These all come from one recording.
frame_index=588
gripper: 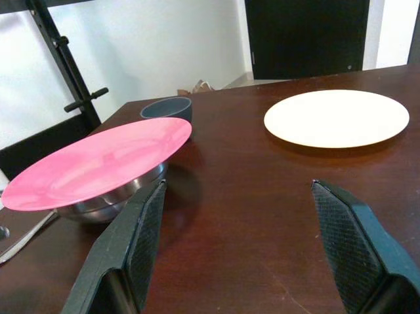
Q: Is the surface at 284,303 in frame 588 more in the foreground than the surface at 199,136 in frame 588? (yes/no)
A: yes
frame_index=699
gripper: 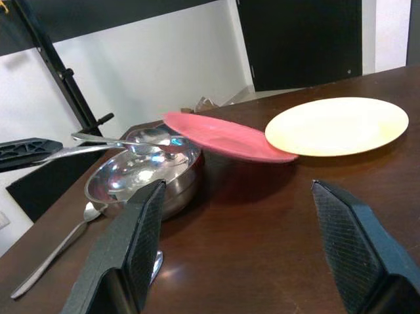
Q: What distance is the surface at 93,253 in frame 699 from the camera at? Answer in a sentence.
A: From where the picture was taken, the surface at 93,253 in frame 699 is about 0.069 meters away.
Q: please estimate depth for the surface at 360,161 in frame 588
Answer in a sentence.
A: The camera is separated from the surface at 360,161 in frame 588 by 0.324 meters.
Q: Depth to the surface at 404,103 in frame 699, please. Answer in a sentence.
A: Looking through the camera, the surface at 404,103 in frame 699 is about 0.444 meters away.
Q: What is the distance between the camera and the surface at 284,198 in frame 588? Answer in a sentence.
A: Relative to the camera, the surface at 284,198 in frame 588 sits at a depth of 0.300 meters.
